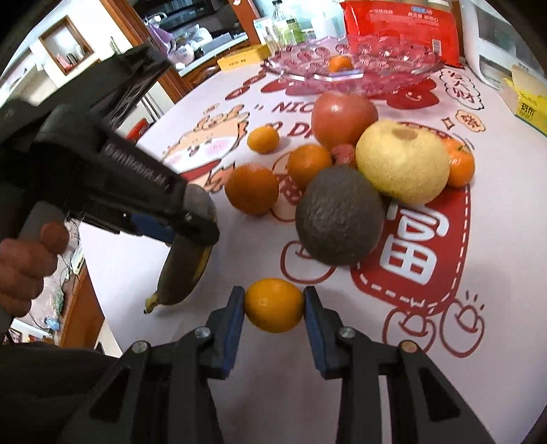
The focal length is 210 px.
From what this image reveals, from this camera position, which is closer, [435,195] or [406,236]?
[435,195]

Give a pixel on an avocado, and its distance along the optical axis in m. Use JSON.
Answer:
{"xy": [339, 216], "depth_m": 0.107}

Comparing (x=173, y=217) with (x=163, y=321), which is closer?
(x=173, y=217)

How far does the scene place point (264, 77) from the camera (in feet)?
1.34

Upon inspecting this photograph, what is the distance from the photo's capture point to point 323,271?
148 mm

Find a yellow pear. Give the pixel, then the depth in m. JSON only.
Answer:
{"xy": [402, 161], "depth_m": 0.109}

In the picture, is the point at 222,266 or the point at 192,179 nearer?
the point at 222,266

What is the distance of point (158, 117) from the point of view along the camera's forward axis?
4.310 ft

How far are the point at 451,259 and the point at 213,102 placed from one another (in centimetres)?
50.5

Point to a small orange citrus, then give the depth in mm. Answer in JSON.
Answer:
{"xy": [274, 305], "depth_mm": 105}

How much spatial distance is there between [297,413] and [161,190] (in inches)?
6.16

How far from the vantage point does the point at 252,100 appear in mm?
345

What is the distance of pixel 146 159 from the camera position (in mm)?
78

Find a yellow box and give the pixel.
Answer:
[531, 99]

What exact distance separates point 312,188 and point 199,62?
1631 mm

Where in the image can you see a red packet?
(401,29)

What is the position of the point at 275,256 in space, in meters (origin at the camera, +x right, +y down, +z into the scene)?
(0.002, 0.028, 0.167)

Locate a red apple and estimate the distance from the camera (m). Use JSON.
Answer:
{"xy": [343, 114], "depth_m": 0.162}

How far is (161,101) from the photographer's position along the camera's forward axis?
47.47 inches

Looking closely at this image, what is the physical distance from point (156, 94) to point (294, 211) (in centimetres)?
159.4

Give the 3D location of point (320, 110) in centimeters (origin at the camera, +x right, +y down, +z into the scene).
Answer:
(4.4, -10.5, 17.6)

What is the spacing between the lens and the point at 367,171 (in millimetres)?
134

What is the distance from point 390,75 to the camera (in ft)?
0.49
